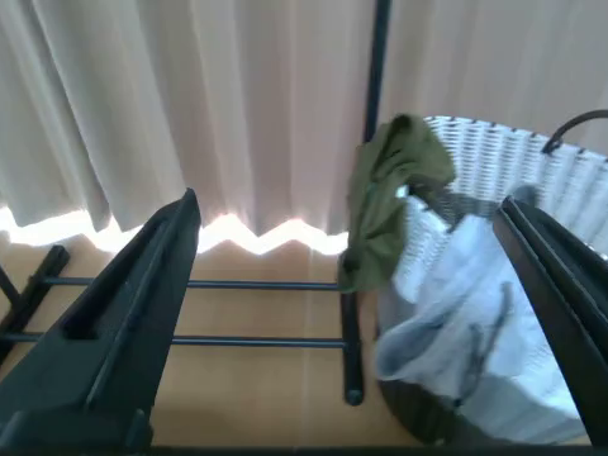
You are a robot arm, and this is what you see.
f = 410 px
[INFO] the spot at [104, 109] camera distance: 36 inches.
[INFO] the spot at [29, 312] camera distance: 35 inches.
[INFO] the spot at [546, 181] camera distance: 26 inches.
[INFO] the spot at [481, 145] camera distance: 28 inches.
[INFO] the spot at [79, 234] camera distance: 43 inches.
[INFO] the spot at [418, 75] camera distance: 35 inches.
